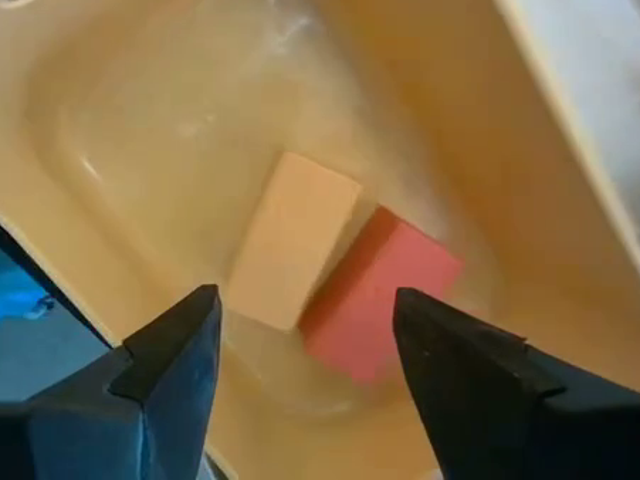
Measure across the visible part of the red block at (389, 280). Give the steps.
Real size ≈ 6.0 cm
Edges: (329, 363), (423, 234)
Size in the image = √((423 − 329)² + (363 − 234)²) = 160 px
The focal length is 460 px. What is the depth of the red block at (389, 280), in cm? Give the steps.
Distance from the camera = focal length × real size / size in the image = 460 × 6.0 / 160 = 17.2 cm
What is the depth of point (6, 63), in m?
0.135
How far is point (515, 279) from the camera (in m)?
0.181
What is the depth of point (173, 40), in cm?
16.8
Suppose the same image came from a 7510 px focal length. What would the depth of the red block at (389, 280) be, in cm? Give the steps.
Distance from the camera = focal length × real size / size in the image = 7510 × 6.0 / 160 = 281.6 cm
